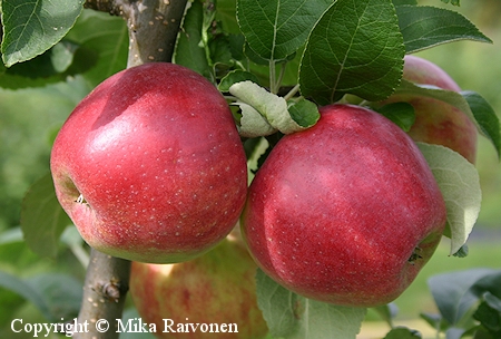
As the crow flies, the red apple seen at x=345, y=210 to the surface at x=120, y=86 is 9.9 cm.
Comparing the surface at x=449, y=34 with the surface at x=100, y=68, the object at greater depth is the surface at x=100, y=68.
Measured in 3D, the distance from the green leaf seen at x=455, y=191 to the surface at x=286, y=143 is 7.7 cm.
The camera is separated from the surface at x=120, y=86 by 34.4 cm.
Along the camera's viewing axis, the green leaf seen at x=455, y=191 is 36.9 cm out.
In camera coordinates, the red apple seen at x=345, y=210 has a depth of 32.9 cm.
From the viewpoint of this photo, the surface at x=286, y=143 is 34.9 cm away.
